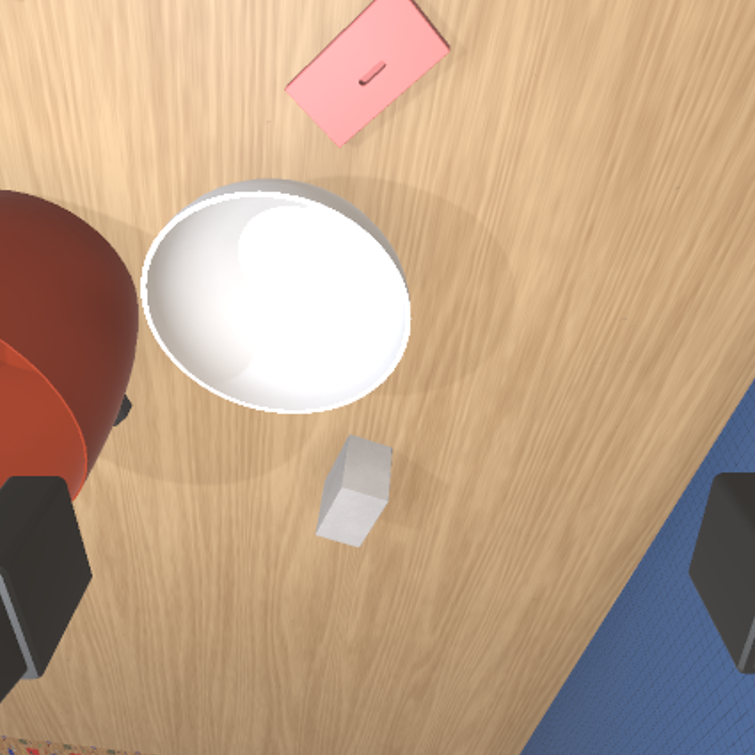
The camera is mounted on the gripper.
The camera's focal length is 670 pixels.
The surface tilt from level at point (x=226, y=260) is 39°.
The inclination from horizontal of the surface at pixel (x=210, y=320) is 56°.
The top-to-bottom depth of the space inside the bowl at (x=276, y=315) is 2.4 inches.
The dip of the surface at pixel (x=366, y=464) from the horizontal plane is 90°.
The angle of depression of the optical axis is 49°.
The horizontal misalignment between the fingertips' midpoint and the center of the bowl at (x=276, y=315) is 6.0 inches.
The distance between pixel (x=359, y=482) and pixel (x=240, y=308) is 6.1 inches.
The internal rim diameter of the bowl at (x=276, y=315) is 5.6 inches.
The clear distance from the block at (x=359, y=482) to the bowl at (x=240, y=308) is 3.5 inches.
